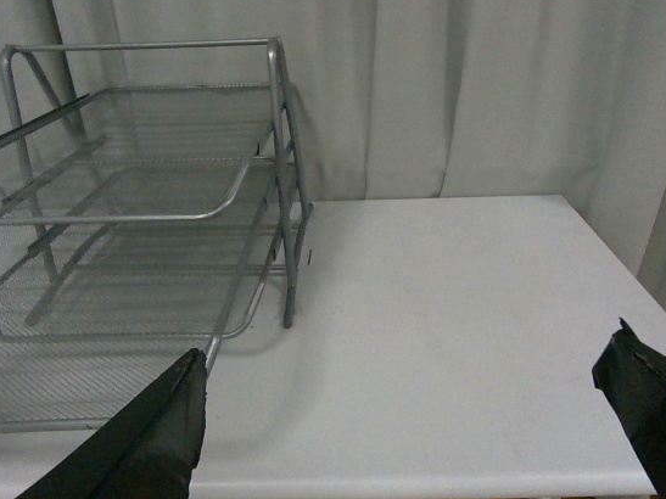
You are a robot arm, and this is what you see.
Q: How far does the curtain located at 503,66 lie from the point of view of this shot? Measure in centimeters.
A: roughly 60.7 cm
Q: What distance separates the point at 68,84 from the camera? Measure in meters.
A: roughly 0.628 m
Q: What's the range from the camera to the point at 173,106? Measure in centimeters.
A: roughly 64.9 cm
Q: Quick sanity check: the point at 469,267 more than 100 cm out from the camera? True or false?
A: false
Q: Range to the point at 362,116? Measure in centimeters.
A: roughly 65.7 cm
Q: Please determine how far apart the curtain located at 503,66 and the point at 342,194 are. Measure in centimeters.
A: roughly 27.9 cm
